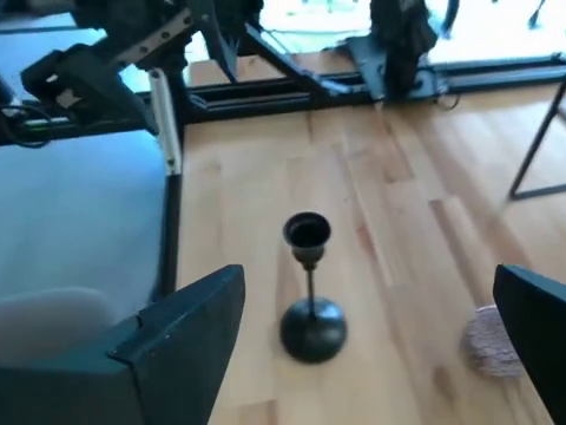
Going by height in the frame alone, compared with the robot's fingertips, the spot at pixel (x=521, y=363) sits lower.
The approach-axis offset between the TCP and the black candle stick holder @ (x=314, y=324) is 21.5cm.
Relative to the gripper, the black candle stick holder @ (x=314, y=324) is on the left.
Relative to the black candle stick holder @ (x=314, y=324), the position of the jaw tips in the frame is higher.
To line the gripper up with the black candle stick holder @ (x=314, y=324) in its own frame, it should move 3.7cm left and 17.9cm down.
